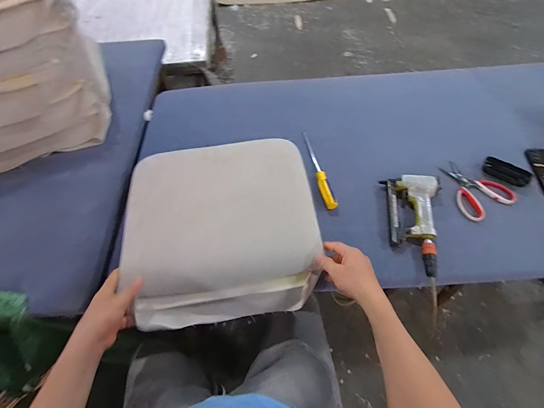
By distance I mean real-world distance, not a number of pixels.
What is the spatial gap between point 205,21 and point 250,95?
843 millimetres

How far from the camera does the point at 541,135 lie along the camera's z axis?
0.773 meters

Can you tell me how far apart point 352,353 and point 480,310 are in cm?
62.5

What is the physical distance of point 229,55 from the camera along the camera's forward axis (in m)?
2.350

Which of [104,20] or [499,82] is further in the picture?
[104,20]

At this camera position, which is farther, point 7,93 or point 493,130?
point 493,130

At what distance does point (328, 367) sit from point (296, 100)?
2.603 ft

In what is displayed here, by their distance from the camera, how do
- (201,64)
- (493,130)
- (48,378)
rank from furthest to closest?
(201,64), (493,130), (48,378)

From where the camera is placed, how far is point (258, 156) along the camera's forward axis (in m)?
0.698

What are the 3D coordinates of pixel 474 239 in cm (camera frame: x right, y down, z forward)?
(48.9, 8.6, 64.2)

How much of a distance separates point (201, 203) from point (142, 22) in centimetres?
145.8

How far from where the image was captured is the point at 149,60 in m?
1.011

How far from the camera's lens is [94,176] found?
2.359ft

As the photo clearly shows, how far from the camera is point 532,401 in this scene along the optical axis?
975 mm

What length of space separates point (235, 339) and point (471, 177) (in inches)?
42.17

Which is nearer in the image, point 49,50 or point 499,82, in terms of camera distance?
point 49,50

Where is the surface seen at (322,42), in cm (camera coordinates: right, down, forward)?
(47.8, -151.9, 249.3)

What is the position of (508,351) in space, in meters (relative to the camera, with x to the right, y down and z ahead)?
(0.956, 0.597, 1.075)

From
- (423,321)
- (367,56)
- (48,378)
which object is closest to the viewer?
(48,378)

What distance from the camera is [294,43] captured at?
251.7cm

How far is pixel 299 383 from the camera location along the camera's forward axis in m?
0.512

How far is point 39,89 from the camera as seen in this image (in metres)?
0.657

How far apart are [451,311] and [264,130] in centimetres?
119.9
